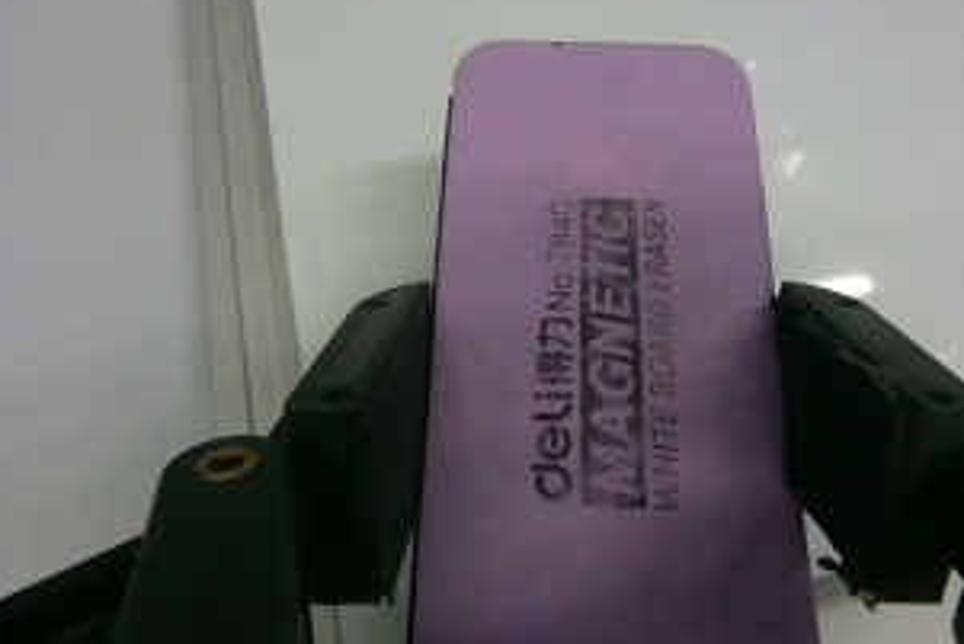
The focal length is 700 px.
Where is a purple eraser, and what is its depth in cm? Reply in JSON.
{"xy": [616, 578], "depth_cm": 7.8}
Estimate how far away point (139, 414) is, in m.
0.144
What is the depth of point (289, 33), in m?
0.183
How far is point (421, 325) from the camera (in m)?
0.087
